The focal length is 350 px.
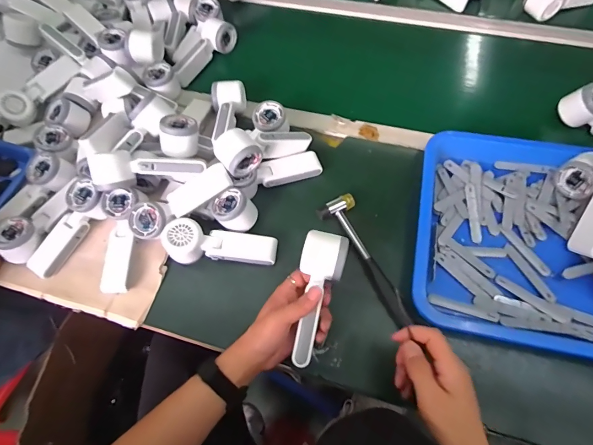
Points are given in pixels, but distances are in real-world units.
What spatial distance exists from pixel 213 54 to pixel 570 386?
0.847m

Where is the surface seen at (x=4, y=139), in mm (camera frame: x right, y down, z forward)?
(-596, -169, 720)

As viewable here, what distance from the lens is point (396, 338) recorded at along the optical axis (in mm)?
409

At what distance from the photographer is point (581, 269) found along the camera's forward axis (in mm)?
503

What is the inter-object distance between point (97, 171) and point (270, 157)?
26.8 centimetres

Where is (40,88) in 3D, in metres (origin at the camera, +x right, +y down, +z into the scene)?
(-0.506, -0.266, 0.698)

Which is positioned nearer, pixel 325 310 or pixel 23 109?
pixel 325 310

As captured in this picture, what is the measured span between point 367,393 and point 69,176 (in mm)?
608

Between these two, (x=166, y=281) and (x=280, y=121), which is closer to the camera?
(x=166, y=281)

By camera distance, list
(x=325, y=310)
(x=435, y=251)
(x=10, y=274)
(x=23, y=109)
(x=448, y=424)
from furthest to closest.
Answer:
(x=23, y=109), (x=10, y=274), (x=435, y=251), (x=325, y=310), (x=448, y=424)

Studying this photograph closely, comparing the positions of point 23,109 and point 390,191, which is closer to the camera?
point 390,191

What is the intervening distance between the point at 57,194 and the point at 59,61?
294 mm

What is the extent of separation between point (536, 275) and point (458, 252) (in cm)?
11.0

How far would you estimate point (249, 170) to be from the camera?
22.10 inches

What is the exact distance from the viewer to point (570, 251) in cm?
52.3

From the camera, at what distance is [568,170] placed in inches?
21.38

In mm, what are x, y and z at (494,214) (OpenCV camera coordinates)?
(310, -13, 553)

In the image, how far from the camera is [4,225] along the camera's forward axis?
0.566 meters

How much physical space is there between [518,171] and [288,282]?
1.406 feet

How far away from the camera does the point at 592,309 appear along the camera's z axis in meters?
0.486

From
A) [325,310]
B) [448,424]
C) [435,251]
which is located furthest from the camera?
[435,251]

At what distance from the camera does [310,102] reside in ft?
2.895

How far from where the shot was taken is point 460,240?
0.546 meters
